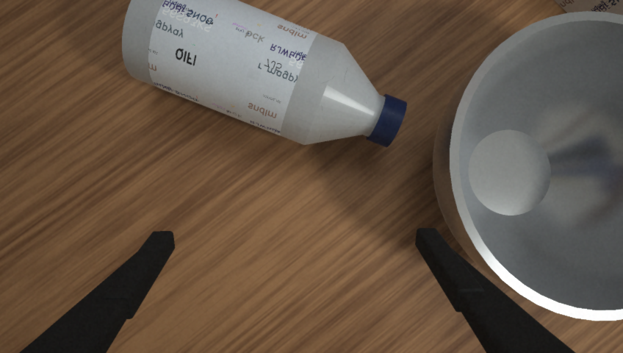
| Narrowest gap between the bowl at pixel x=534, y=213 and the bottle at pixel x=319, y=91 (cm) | 2.0 |
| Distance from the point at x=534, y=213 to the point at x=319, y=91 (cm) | 18.0 |
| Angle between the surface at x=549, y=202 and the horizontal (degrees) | 37 |
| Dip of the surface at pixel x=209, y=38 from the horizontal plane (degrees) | 7 |
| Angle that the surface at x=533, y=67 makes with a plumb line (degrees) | 28 |
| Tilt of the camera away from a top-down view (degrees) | 5 |
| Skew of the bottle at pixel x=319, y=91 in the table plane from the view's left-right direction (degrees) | 21 |
